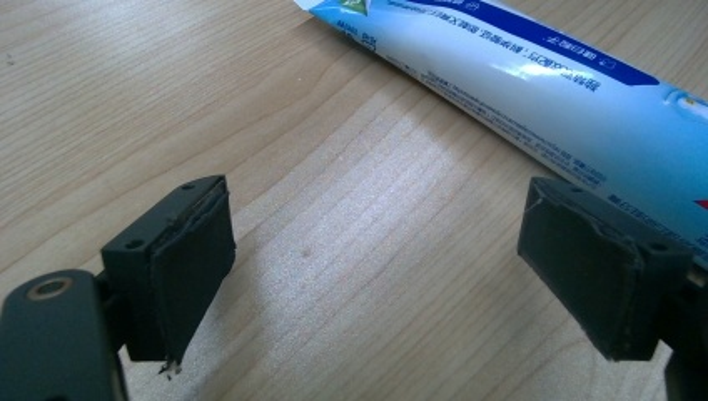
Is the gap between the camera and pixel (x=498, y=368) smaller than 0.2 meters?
Yes.
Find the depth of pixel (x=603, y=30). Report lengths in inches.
6.4
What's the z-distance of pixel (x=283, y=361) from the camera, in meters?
0.099
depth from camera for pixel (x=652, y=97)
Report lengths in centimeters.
10.1
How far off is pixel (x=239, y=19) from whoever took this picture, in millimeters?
154
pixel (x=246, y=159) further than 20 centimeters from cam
No.
